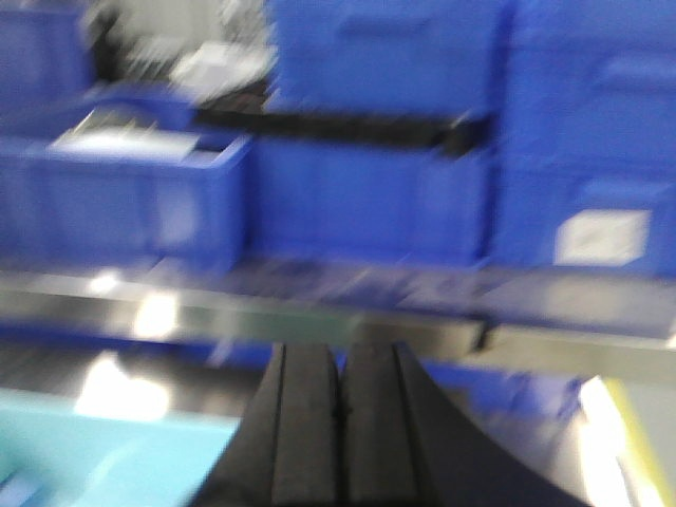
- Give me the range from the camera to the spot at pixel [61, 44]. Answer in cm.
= 95.4
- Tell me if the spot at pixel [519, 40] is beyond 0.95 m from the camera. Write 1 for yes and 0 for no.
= 0
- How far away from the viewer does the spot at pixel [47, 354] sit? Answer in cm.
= 64.9
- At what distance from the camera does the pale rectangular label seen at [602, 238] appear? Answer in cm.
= 70.4
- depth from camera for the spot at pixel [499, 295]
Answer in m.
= 0.650
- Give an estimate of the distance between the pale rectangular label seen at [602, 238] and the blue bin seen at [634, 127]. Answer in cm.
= 15.2
